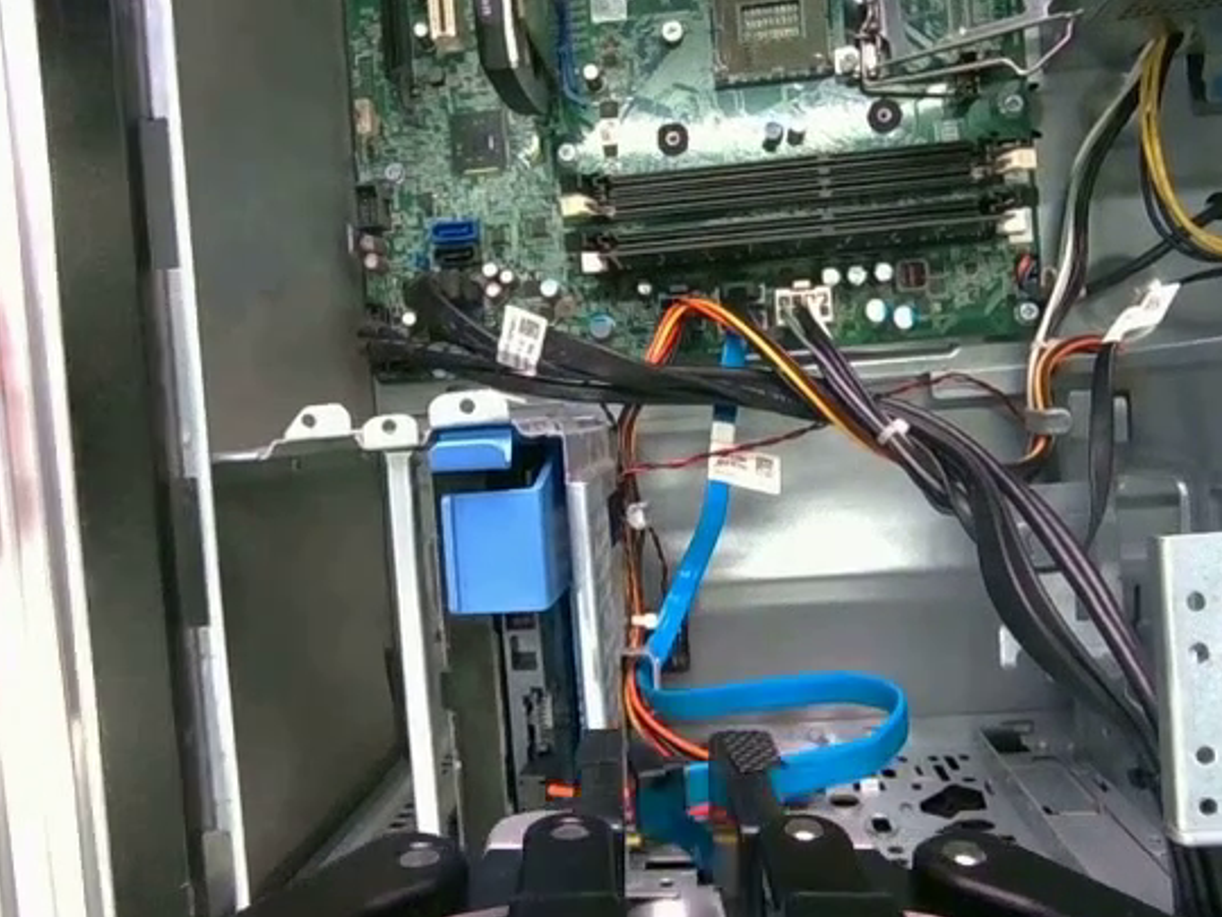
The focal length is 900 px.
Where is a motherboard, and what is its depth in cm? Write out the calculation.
Pixel: (641, 89)
Endpoints: (354, 113), (1033, 113)
Size in pixels = 1033 - 354 = 679 px
Actual size: about 24.5 cm
Depth = focal length * actual size / size in pixels = 900 * 24.5 / 679 = 32.5 cm
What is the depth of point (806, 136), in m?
0.32
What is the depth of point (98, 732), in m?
0.19
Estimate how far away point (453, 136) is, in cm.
33.5
